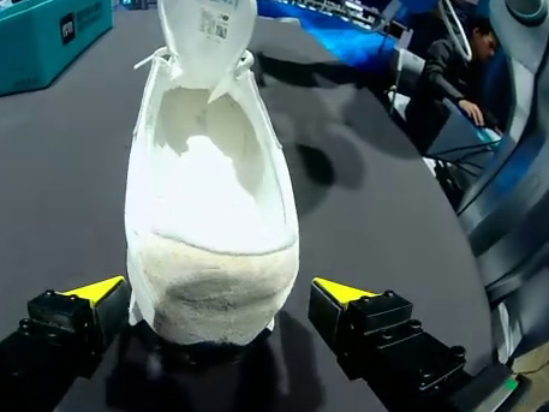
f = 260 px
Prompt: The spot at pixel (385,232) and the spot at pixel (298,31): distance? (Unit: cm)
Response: 74.8 centimeters

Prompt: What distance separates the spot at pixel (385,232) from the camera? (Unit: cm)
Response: 24.2 centimeters

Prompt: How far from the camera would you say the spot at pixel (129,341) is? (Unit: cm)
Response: 12.5 centimeters

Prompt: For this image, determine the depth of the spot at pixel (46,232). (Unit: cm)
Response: 14.1 centimeters

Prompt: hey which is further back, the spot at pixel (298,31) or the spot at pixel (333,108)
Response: the spot at pixel (298,31)

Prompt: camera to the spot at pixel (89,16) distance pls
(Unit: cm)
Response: 29.9 centimeters

